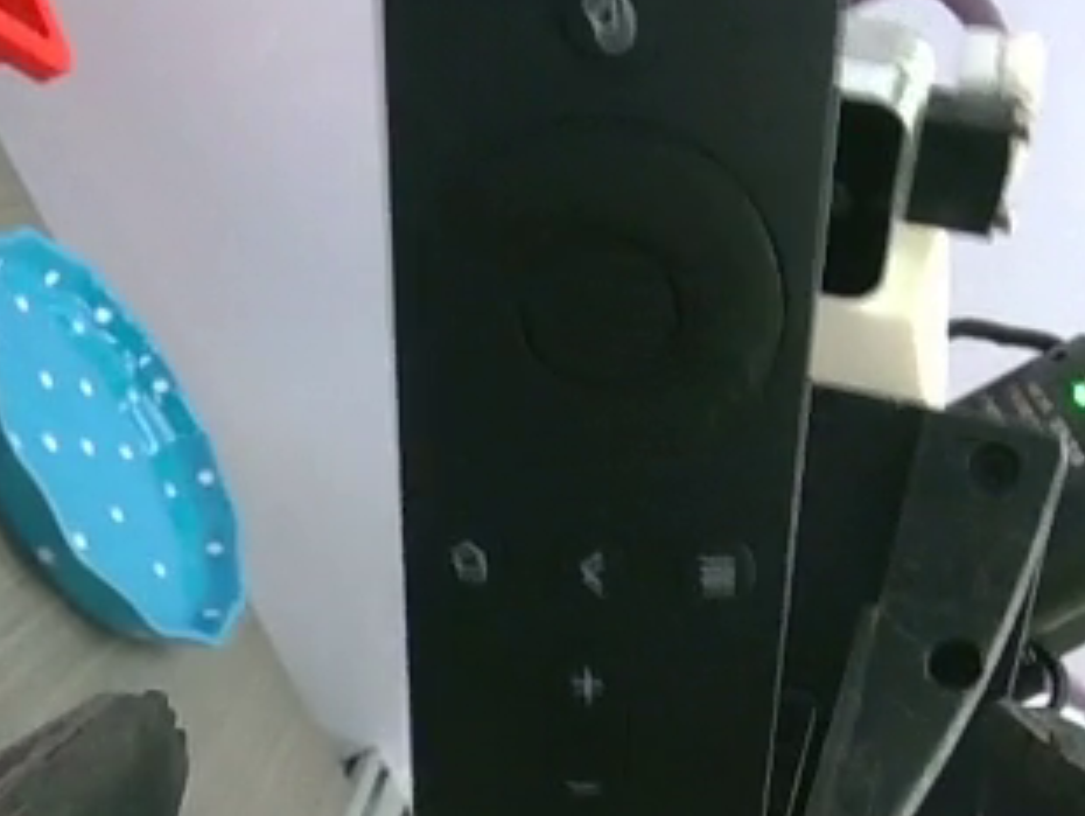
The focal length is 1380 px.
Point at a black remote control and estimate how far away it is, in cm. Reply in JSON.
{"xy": [603, 54], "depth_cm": 11.1}
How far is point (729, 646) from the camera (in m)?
0.136
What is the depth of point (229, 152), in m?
0.709
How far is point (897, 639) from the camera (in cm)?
19.8
